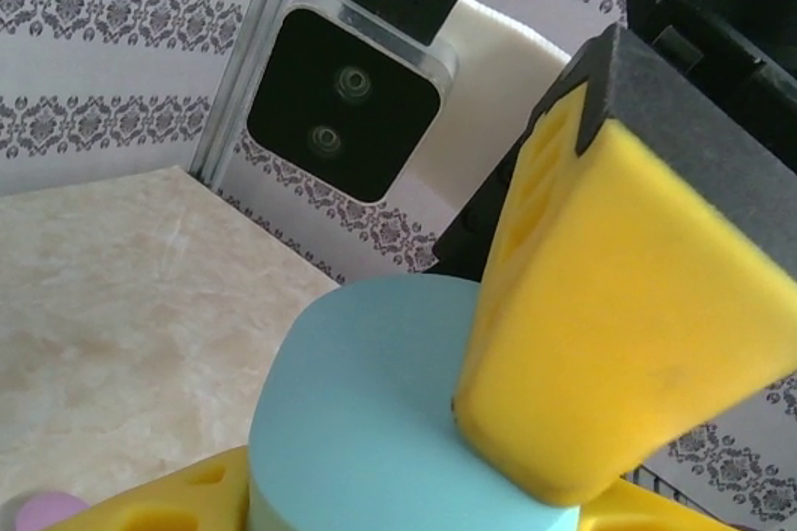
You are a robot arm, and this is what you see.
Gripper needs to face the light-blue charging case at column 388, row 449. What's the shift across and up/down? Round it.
Left: 0 cm, then up: 2 cm.

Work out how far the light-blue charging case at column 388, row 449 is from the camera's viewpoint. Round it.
7 cm.

